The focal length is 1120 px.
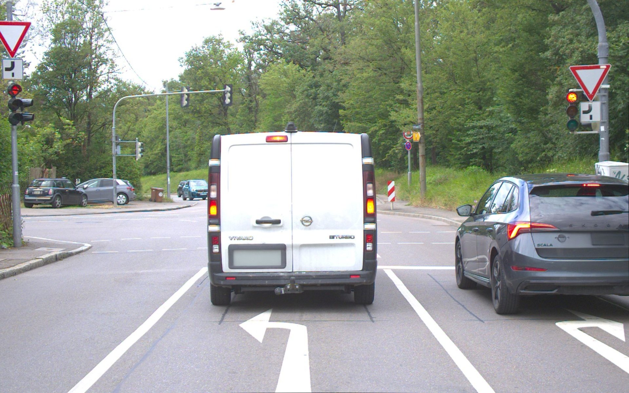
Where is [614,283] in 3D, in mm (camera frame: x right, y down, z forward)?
(2916, 872, 10827)

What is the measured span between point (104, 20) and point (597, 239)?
2541 inches

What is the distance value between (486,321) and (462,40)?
41.1m

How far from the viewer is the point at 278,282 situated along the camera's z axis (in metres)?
11.8

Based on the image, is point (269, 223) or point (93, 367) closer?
point (93, 367)

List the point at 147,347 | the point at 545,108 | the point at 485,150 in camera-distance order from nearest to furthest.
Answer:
the point at 147,347, the point at 545,108, the point at 485,150

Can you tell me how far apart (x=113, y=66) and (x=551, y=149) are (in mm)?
39622

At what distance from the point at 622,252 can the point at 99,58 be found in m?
64.7

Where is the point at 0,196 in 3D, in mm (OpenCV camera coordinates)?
(-6421, 69, 23114)

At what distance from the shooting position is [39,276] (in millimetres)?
17423

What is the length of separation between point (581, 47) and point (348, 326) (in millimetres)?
21804

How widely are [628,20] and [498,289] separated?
20688mm

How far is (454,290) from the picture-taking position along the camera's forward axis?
1437cm

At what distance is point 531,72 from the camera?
39.8m

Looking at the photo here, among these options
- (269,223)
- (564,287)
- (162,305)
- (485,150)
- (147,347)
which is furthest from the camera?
(485,150)

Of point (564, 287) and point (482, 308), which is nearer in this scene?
point (564, 287)

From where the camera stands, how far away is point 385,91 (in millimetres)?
75784

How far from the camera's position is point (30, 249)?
71.4 feet

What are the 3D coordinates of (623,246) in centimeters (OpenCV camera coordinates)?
(303, 52, 1096)

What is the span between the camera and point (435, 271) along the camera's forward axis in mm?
17060

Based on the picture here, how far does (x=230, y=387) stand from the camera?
26.0ft

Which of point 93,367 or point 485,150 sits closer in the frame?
point 93,367

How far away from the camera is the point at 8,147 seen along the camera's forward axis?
23.1 meters
